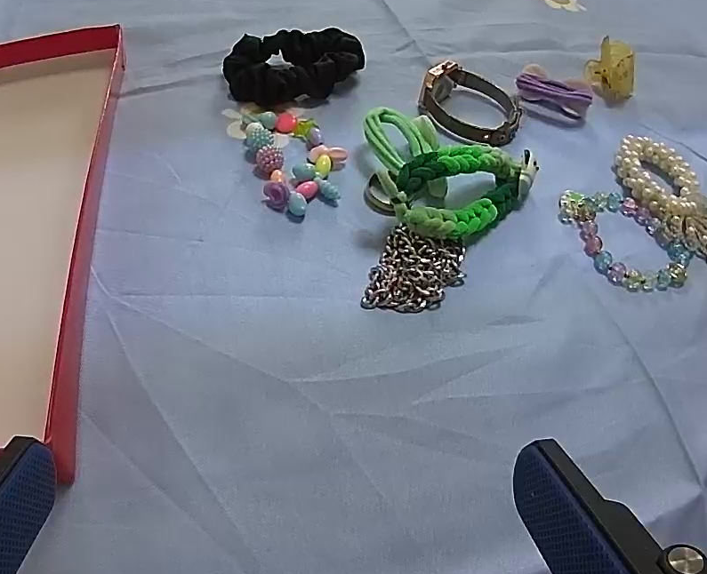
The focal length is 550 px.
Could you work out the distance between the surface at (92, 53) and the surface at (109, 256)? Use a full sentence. The direct distance between the surface at (92, 53) and the surface at (109, 256) works out to 182 millimeters.
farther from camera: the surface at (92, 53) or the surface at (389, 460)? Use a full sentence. Of the surface at (92, 53) and the surface at (389, 460), the one sitting further away is the surface at (92, 53).
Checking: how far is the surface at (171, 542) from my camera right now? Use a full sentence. Measured from the camera, the surface at (171, 542) is 151 millimeters away.
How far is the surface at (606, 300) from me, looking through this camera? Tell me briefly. The camera depth at the surface at (606, 300) is 227 millimeters.
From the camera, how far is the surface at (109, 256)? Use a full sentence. Relative to the camera, the surface at (109, 256) sits at a depth of 219 millimeters.
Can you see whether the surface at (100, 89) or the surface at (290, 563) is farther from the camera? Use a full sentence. Depth comparison of the surface at (100, 89) and the surface at (290, 563): the farther is the surface at (100, 89).
